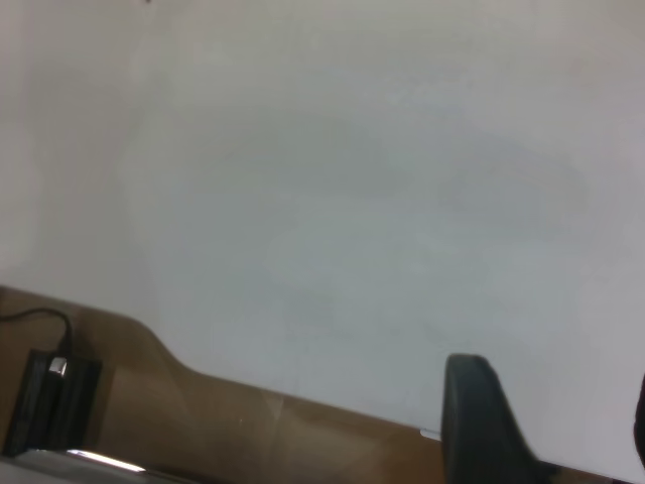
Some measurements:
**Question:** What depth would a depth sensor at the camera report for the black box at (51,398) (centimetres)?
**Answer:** around 139.1 centimeters

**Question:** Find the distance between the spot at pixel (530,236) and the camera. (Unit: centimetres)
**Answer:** around 42.1 centimeters

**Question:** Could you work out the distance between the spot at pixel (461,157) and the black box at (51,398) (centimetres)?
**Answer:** around 124.8 centimeters

